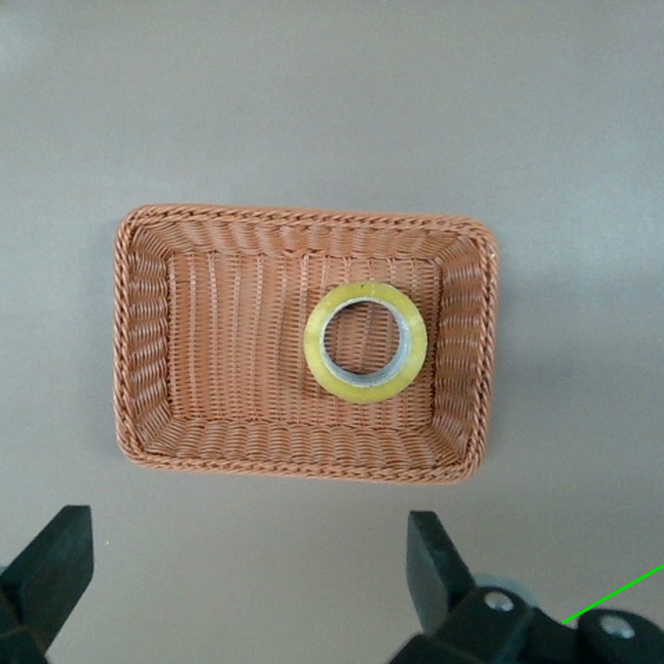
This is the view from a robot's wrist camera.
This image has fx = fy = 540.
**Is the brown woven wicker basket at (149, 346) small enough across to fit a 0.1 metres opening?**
nope

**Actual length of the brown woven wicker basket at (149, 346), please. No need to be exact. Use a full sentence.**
The true length of the brown woven wicker basket at (149, 346), not its pixel size, is 0.34 metres.

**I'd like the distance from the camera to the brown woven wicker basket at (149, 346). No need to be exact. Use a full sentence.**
Looking through the camera, the brown woven wicker basket at (149, 346) is about 0.52 metres away.

